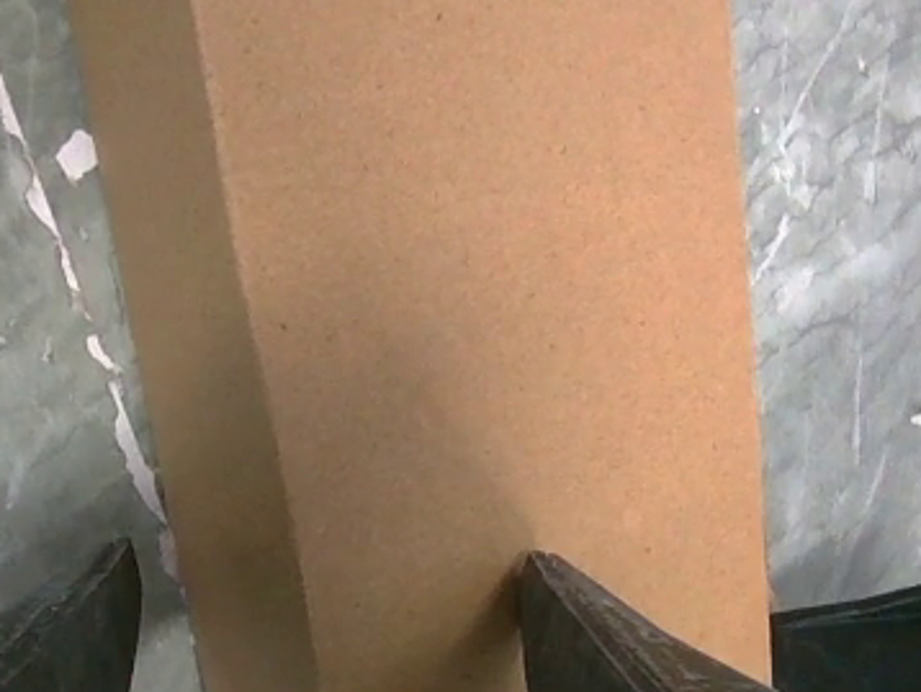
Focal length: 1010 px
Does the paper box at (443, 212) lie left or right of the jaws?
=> Right.
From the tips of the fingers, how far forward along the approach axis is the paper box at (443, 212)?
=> 28 mm.
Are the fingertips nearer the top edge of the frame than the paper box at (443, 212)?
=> No.
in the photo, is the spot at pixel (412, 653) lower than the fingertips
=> Yes.
